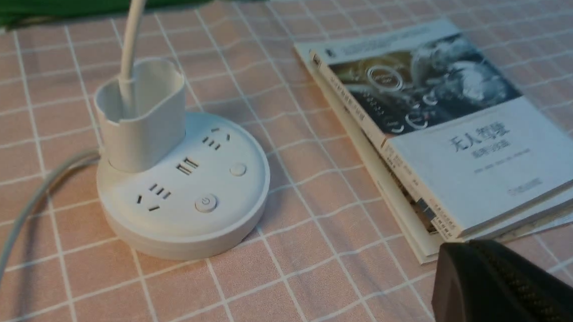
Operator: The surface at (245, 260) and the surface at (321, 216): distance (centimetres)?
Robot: It comes to 7.6 cm.
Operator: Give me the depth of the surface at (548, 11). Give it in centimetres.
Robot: The camera is 67.7 cm from the surface at (548, 11).
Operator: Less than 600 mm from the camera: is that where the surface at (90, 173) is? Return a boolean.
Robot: true
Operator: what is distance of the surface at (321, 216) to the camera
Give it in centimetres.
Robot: I'd estimate 38.2 cm.
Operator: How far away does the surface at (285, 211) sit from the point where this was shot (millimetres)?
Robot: I'd estimate 380 mm.
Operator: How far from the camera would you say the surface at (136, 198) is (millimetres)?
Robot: It's 334 mm away.
